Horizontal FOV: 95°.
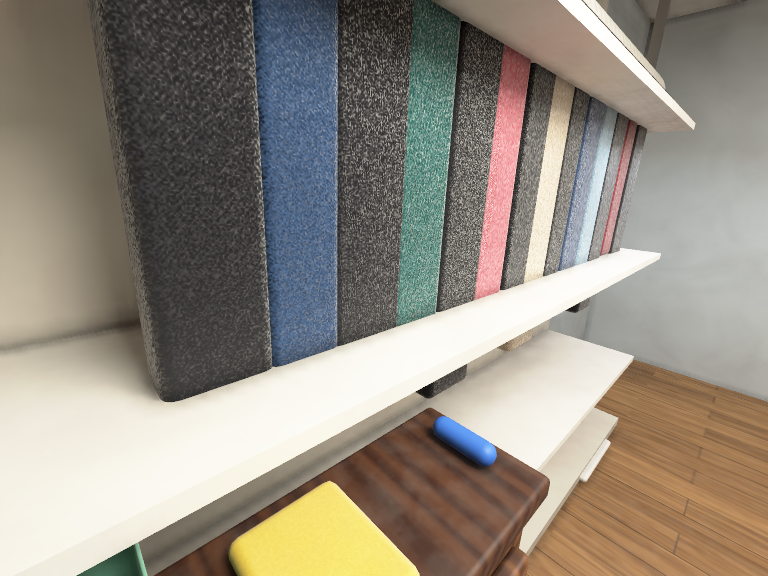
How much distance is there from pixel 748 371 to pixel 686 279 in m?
0.754

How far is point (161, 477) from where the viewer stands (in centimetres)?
35.2

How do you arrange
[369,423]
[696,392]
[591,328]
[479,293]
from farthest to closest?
[591,328] → [696,392] → [369,423] → [479,293]

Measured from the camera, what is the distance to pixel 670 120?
4.912 ft

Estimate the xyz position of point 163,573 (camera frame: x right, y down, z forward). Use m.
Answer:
(-0.249, 0.322, 0.397)

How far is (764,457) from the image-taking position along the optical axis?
195.5 cm

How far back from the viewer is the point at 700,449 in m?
1.997

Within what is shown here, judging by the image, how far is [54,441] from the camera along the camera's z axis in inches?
15.50

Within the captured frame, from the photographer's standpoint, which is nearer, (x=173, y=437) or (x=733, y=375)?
(x=173, y=437)

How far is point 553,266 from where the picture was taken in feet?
4.217

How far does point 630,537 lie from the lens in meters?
1.467

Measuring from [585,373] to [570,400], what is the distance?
1.055 feet

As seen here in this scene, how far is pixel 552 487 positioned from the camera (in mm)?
1637

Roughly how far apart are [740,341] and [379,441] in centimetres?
323.6

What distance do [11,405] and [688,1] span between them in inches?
145.56

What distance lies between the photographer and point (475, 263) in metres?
0.910

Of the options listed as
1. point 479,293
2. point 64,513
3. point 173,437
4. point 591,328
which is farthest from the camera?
point 591,328

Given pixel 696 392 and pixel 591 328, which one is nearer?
pixel 696 392

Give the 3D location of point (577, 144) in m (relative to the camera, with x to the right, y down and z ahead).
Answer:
(0.649, -0.482, 1.181)

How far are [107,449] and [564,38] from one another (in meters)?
1.042

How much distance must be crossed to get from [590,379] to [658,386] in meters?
1.388

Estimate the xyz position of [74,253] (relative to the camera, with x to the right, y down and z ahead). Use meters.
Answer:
(-0.548, -0.061, 0.623)

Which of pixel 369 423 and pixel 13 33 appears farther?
pixel 369 423
